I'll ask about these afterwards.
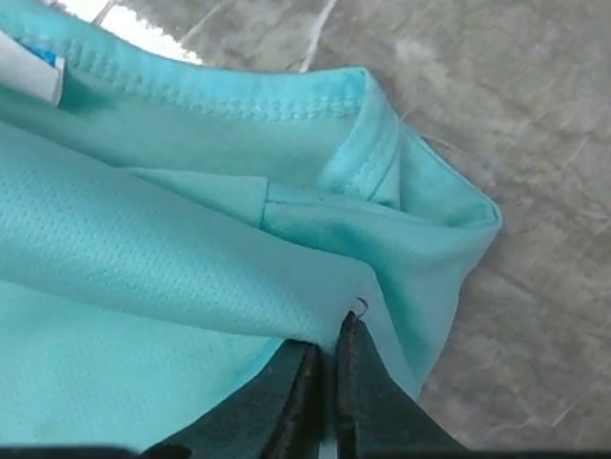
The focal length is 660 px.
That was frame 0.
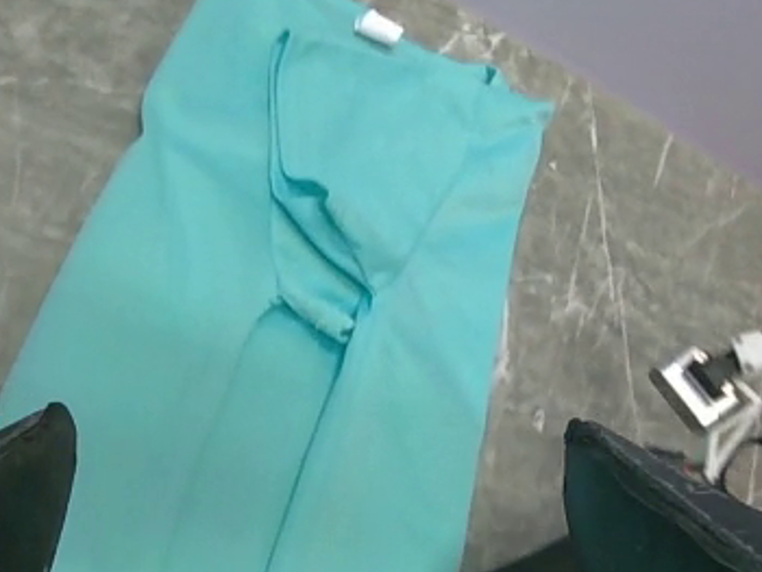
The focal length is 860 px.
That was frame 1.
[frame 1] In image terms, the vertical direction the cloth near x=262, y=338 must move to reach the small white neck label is up.
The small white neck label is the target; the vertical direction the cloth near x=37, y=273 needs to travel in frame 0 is up.
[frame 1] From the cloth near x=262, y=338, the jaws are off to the right as seen in the photo.
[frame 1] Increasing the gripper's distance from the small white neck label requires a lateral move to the left.
